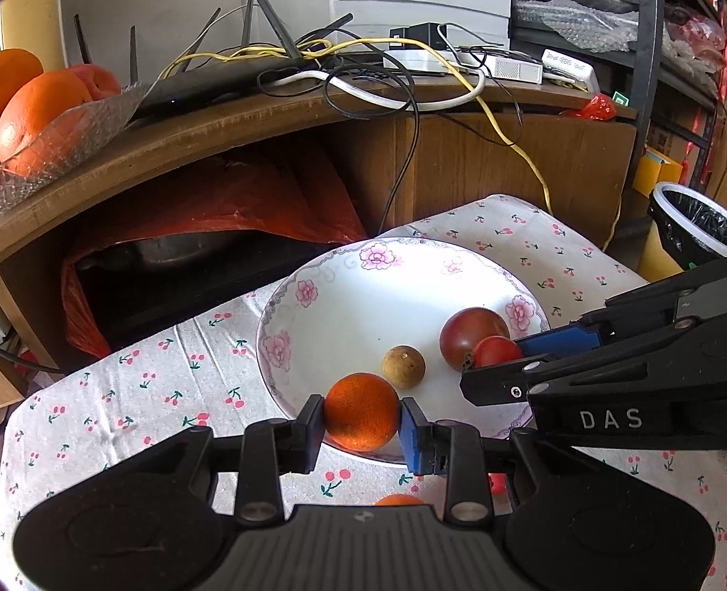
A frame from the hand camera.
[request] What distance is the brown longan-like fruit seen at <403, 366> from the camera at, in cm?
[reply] 19.8
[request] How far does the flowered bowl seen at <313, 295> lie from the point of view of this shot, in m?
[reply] 0.255
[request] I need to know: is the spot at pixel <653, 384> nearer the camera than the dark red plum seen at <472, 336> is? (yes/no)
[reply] Yes.
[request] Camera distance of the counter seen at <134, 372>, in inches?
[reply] 8.5
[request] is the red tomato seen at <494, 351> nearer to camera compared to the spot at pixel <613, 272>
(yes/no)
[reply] Yes.
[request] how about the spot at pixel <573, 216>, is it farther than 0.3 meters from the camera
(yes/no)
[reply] Yes.
